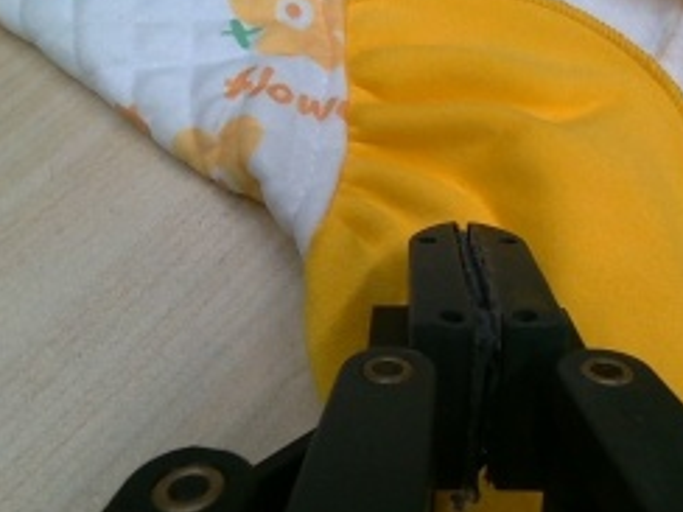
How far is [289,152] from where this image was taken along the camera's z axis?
0.10 metres

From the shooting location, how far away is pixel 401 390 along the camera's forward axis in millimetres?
67

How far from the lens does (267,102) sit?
0.10 meters

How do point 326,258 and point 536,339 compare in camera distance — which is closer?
point 536,339

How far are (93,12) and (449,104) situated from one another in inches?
3.09

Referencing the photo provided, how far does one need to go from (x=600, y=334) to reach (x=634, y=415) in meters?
0.03

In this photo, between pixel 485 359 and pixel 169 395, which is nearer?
pixel 485 359

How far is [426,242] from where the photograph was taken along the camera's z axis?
0.10 meters

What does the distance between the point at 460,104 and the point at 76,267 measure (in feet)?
0.25

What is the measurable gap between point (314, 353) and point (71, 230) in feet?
0.17

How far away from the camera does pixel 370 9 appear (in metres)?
0.12

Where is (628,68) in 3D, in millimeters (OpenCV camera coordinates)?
(59, -38, 118)

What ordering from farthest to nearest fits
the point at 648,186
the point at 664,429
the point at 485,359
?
the point at 648,186 > the point at 485,359 > the point at 664,429

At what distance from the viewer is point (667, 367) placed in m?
0.09

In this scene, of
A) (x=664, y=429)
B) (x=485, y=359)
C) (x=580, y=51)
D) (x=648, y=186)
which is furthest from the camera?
(x=580, y=51)

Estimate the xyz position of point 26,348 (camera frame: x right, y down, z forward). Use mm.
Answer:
(-53, 16, 110)

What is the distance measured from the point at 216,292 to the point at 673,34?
11.7 centimetres

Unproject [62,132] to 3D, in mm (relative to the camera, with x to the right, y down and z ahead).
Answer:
(-55, -25, 128)

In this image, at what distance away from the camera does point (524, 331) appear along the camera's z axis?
2.89 inches

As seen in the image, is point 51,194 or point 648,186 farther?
point 51,194

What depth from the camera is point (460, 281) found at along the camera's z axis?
83 millimetres

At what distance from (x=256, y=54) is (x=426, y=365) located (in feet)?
0.22

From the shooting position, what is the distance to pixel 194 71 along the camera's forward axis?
108mm
